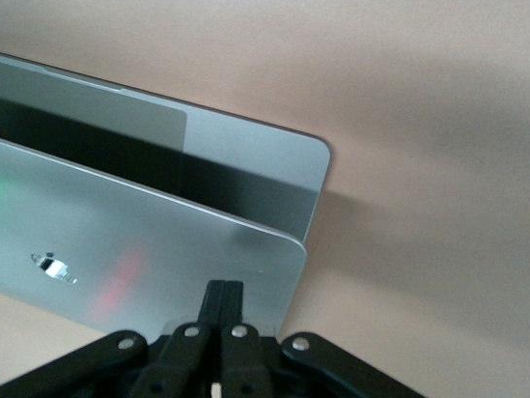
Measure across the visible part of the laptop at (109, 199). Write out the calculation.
Real span ≈ 13.8 cm
Edge pixels: (77, 321), (138, 90)
Span in pixels = √((138 - 77)² + (321 - 90)²) = 239 px
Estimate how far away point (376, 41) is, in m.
0.182
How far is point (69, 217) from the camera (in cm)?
17.7
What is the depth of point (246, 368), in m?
0.093
